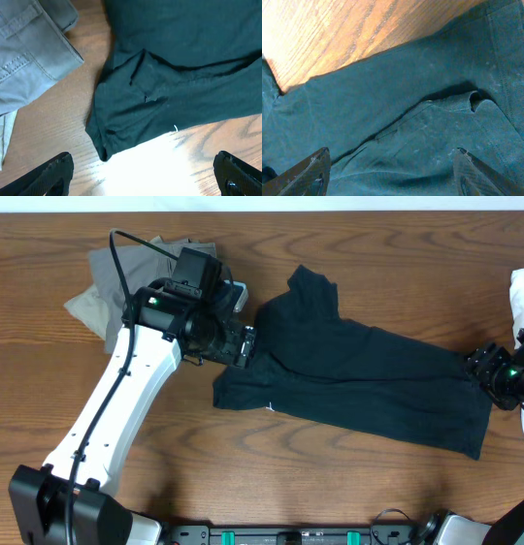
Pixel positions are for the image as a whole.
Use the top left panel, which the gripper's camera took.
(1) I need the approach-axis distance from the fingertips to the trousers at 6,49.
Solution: 4.1 inches from the fingertips.
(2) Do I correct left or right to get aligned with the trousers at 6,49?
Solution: For the trousers at 6,49, it's left.
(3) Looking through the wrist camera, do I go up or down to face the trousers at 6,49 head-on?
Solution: Shift up.
